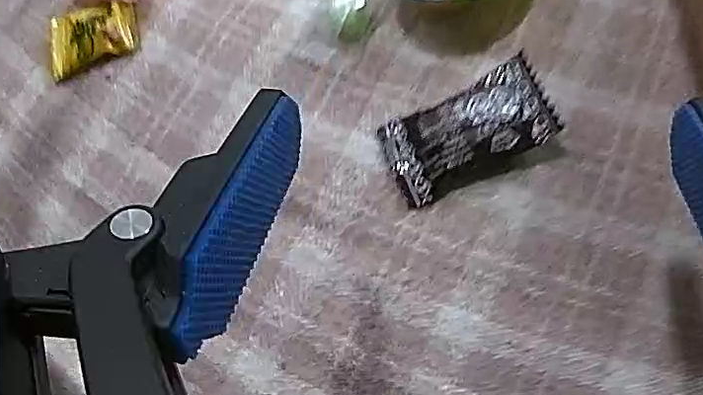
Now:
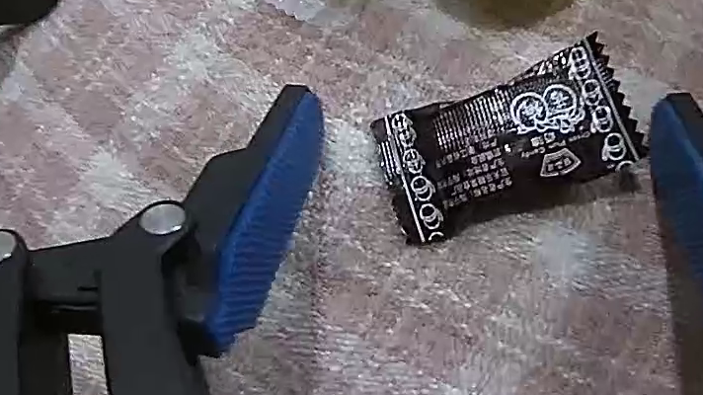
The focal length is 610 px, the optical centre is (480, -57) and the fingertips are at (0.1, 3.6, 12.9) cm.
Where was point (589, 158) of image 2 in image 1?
[524, 135]
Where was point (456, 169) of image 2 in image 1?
[435, 151]
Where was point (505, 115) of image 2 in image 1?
[464, 112]
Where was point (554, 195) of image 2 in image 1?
[506, 163]
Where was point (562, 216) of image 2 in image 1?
[514, 178]
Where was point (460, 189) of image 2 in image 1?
[439, 164]
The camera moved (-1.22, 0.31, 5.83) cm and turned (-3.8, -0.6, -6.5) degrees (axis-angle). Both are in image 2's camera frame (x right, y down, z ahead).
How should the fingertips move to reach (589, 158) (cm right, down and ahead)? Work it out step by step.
In image 1: (524, 135)
Lens distortion: small
Corrected for the turn = (524, 135) rotated by (3.8, 0.6, 6.5) degrees = (510, 96)
Shift in x = 510 - 589 = -79 px
Pixels from centre = 510 - 480 = 30 px
Depth = (focal length · move right - pixels from centre · move ahead) / shift = (610 · (-1.22) - 30 · 5.83) / (-79) = (-744.2 - 174.9) / (-79) = -919.1 / (-79) = 11.6 cm
Right of the camera ≈ 2.2 cm
Down from the camera ≈ 4.3 cm
Offset = (right, down, depth) - fingertips = (2.2, 4.3, 11.6) - (0.1, 3.6, 12.9) = (2.1, 0.7, -1.3) cm
Is that point where the fingertips would close? maybe
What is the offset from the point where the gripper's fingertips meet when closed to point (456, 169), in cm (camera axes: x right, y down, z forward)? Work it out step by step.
In image 1: (435, 151)
Lens distortion: small
Corrected for the turn = (435, 151) rotated by (3.8, 0.6, 6.5) degrees = (422, 101)
Shift in y = 101 - 169 = -68 px
Pixels from centre = 101 - (-57) = 158 px
Depth = (focal length · move down - pixels from centre · move ahead) / shift = (610 · 0.31 - 158 · 5.83) / (-68) = (189.1 - 921.14) / (-68) = -732.04 / (-68) = 10.8 cm
Right of the camera ≈ -0.4 cm
Down from the camera ≈ 4.2 cm
Offset = (right, down, depth) - fingertips = (-0.4, 4.2, 10.8) - (0.1, 3.6, 12.9) = (-0.5, 0.6, -2.1) cm
Is that point where the fingertips would close? yes
